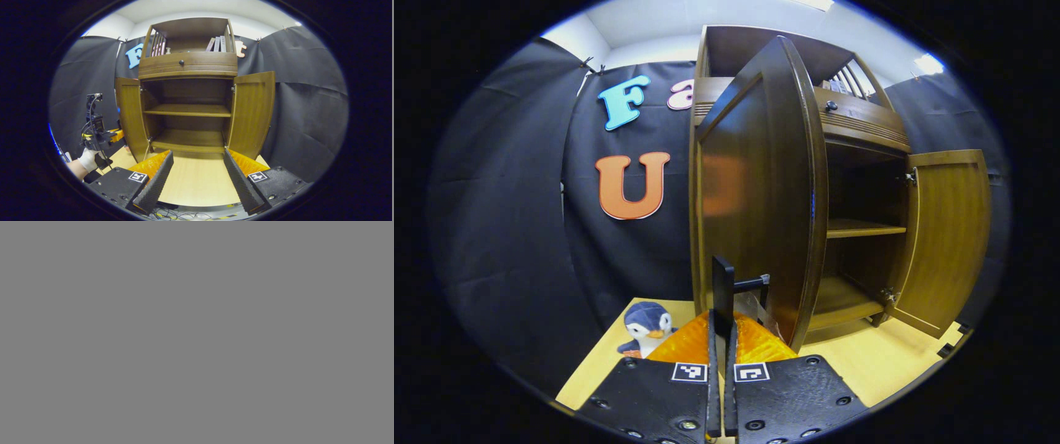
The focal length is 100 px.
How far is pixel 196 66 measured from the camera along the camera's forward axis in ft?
1.487

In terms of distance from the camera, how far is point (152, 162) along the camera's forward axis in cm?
10.5

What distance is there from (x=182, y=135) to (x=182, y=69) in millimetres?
577

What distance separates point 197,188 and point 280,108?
40.59 inches

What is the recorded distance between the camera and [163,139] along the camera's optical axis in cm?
71.8

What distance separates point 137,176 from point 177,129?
33.99 inches

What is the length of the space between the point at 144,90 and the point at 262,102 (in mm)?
605

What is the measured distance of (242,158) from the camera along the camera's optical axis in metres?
0.111

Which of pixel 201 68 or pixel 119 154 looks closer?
pixel 201 68

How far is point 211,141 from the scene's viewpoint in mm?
706

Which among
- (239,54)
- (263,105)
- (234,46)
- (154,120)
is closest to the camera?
(263,105)

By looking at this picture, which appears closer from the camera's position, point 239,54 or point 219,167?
point 219,167

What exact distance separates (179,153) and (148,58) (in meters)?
0.754

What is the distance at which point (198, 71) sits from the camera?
0.459 metres

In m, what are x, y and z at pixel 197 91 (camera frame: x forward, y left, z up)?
(0.820, -0.012, 0.182)

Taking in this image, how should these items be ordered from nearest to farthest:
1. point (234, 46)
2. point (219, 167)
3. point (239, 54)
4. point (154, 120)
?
1. point (234, 46)
2. point (219, 167)
3. point (154, 120)
4. point (239, 54)

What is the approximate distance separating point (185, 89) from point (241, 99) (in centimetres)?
52.6

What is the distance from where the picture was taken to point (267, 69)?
0.847 meters

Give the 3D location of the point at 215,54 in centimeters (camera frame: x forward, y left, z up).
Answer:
(42.9, -9.8, 32.2)

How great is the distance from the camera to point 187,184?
38.8cm

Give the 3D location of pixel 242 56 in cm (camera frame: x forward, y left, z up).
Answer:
(90.1, -53.0, 71.0)

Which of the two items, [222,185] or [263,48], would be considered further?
[263,48]

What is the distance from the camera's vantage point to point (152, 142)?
663mm
